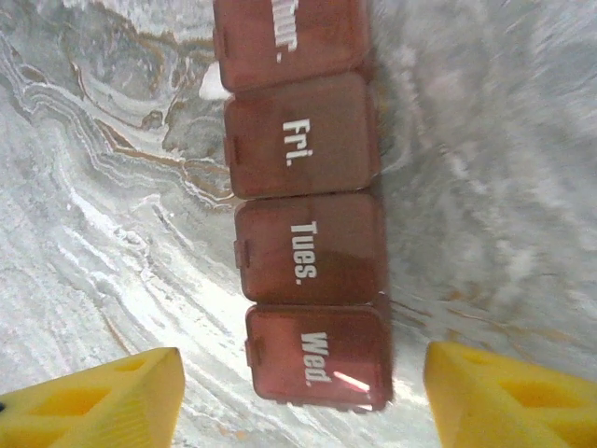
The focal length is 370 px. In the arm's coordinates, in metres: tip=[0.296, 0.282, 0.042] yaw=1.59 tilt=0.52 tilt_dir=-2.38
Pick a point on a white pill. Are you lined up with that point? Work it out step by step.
White pill: pixel (213, 82)
Going straight down, the gripper lands at: (310, 354)
Error right in the image: about -0.039 m
Error up in the image: about 0.083 m
Image right, in the arm's axes = (cos(yaw), sin(yaw)) = (cos(1.59), sin(1.59)) = (-0.019, 1.000)
Image up, in the arm's axes = (-sin(yaw), cos(yaw)) = (-1.000, -0.019)
Move = error right * image right + error up * image up = -0.039 * (-0.019, 1.000) + 0.083 * (-1.000, -0.019) = (-0.082, -0.041) m
Target = tip + move = (0.296, 0.282) + (-0.082, -0.041) = (0.214, 0.241) m
Distance to move = sqrt((-0.082)^2 + (-0.041)^2) = 0.092 m
Lined up (within 0.02 m)? 0.092 >= 0.02, so no
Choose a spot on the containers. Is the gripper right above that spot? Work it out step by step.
Containers: pixel (306, 224)
Going straight down, the gripper lands at: (310, 354)
Error right in the image: about 0.001 m
Error up in the image: about 0.036 m
Image right, in the arm's axes = (cos(yaw), sin(yaw)) = (cos(1.59), sin(1.59)) = (-0.019, 1.000)
Image up, in the arm's axes = (-sin(yaw), cos(yaw)) = (-1.000, -0.019)
Move = error right * image right + error up * image up = 0.001 * (-0.019, 1.000) + 0.036 * (-1.000, -0.019) = (-0.036, 0.000) m
Target = tip + move = (0.296, 0.282) + (-0.036, 0.000) = (0.260, 0.282) m
Distance to move = sqrt((-0.036)^2 + 0.000^2) = 0.036 m
Lined up (within 0.02 m)? 0.036 >= 0.02, so no
